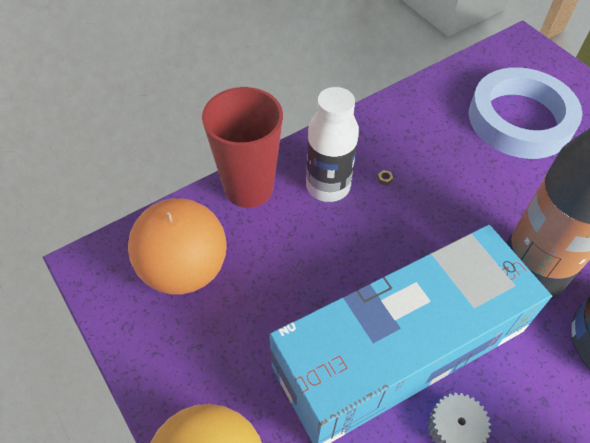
**Question:** For this photo, is the box at <403, 332> or the cup at <245, 160> closer to the camera?
**Answer:** box

**Question:** Depth estimate for the surface at <545, 201>, please. Measure in mm. No need to be exact. Number only.
**Answer:** 418

**Question:** What depth does the camera see the surface at <351, 377> at in mm? No need to be exact. Number only.
**Answer:** 388

**Question:** Find the distance between the gear at <458, 421> and the surface at <303, 121>. Measure in mm. No need to be exact. Number only.
**Answer:** 1266

**Question:** Judge whether the gear at <458, 421> lies more than 200 millimeters away from the camera.
**Answer:** Yes.

**Question:** Tell me the distance from the camera to the surface at <189, 224>. Measure in mm. No need to be exact. Number only.
**Answer:** 448

**Question:** Say the depth of the surface at <263, 75>. Measure in mm. No need to be exact. Number only.
**Answer:** 1720

**Question:** Which would the camera see as farther away: the surface at <461, 230> or the surface at <112, 116>?
**Answer:** surface at <112, 116>

